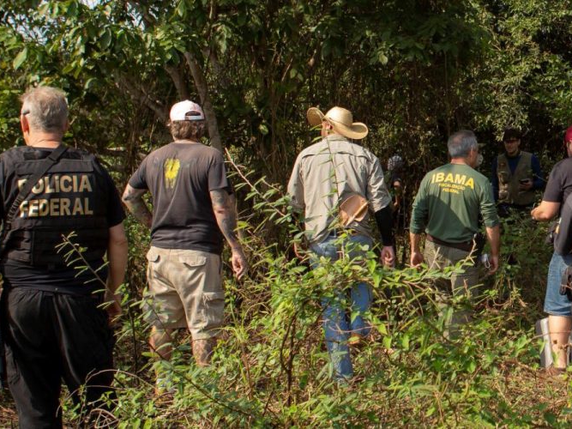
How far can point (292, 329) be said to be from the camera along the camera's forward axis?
3138 mm

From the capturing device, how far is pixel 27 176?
3.49 metres

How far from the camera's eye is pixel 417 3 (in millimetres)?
6967

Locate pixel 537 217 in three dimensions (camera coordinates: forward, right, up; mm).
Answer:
(5056, 1577, -19)

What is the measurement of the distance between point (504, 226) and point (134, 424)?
4.58m

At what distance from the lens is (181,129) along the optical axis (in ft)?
15.0

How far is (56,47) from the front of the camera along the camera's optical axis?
18.6ft

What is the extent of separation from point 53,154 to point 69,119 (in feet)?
11.0

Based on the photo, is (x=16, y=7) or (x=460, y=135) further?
(x=16, y=7)

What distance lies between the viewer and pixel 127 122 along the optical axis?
732 cm

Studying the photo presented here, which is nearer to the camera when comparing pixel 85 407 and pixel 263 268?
pixel 85 407

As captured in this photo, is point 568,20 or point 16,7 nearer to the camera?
point 16,7

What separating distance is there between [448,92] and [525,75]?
166 inches

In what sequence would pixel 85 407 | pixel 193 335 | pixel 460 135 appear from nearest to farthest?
pixel 85 407 → pixel 193 335 → pixel 460 135

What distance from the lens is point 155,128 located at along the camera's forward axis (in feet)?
24.5

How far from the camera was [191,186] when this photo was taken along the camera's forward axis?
174 inches

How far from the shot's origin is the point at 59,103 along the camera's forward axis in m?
3.61

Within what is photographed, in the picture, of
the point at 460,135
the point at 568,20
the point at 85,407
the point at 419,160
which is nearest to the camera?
the point at 85,407

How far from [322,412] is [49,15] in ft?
12.3

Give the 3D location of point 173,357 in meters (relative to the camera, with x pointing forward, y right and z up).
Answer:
(3.25, -0.44, -0.57)

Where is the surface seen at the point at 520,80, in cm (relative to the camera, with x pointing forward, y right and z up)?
(1172, 340, 195)

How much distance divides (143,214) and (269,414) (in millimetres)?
1973

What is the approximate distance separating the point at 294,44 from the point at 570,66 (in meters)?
7.20
